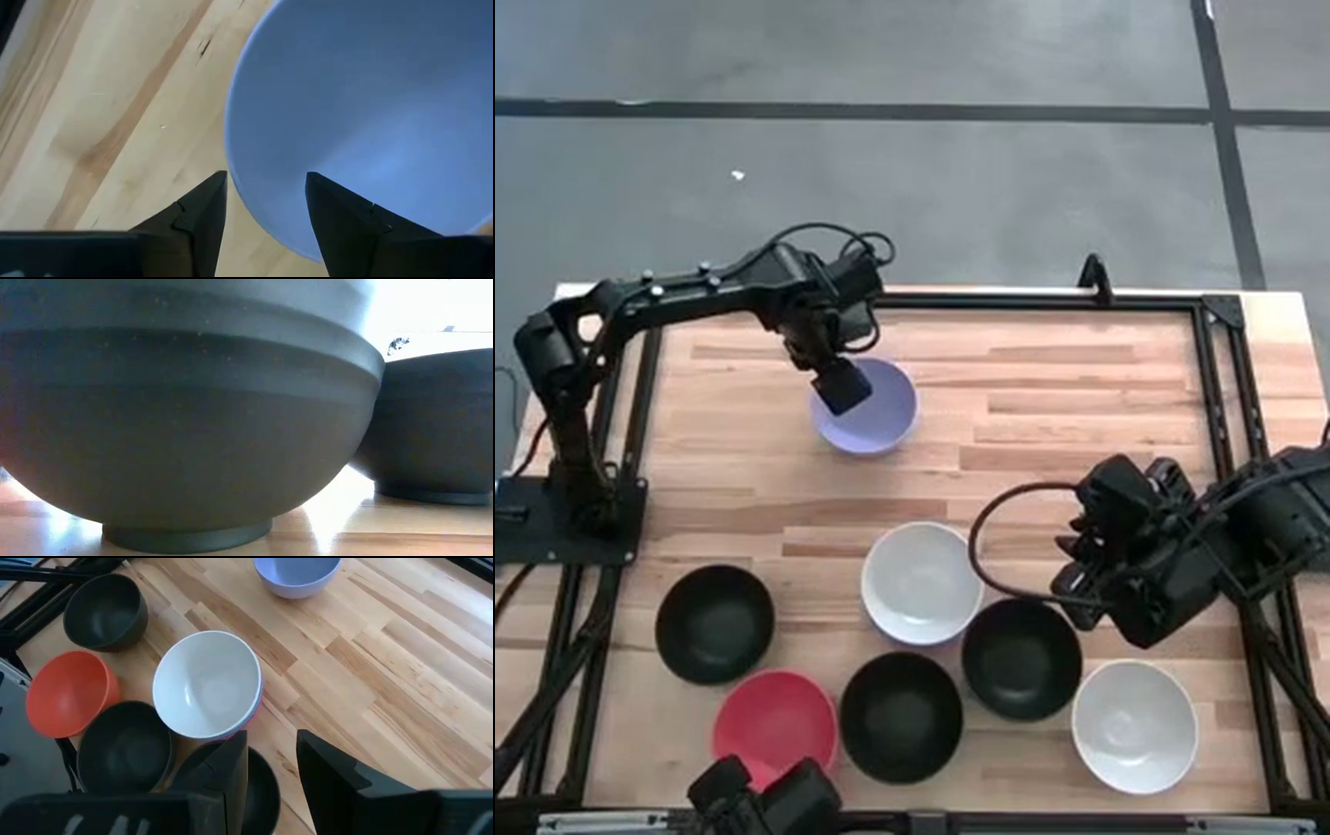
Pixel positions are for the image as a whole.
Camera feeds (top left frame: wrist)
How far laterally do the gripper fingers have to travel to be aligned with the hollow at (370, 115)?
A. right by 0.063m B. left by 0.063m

A

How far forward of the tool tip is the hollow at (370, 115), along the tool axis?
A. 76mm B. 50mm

B

